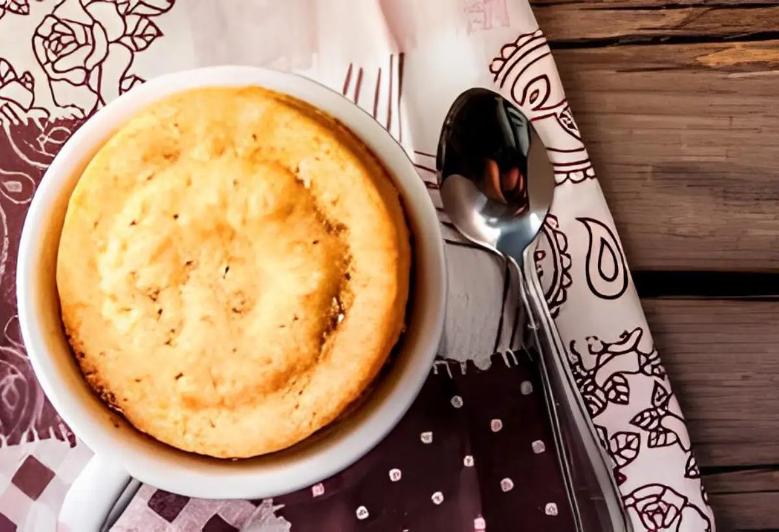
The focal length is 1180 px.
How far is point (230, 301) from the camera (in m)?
0.242
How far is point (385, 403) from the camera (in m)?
0.250
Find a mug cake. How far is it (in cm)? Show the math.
Position in the image: (234, 270)
Edge pixels: (206, 454), (258, 89)
Apparent size = √((258 - 206)² + (454 - 89)²) = 369 px
Physical size ≈ 7.5 cm
Distance from the camera = focal length · physical size / apparent size = 1180 · 7.5 / 369 = 24.0 cm
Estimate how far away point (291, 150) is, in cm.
24.4
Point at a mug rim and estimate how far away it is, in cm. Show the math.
Position in the image: (234, 473)
Edge pixels: (187, 72), (272, 495)
Apparent size = √((272 - 187)² + (495 - 72)²) = 431 px
Physical size ≈ 9.2 cm
Distance from the camera = focal length · physical size / apparent size = 1180 · 9.2 / 431 = 25.2 cm
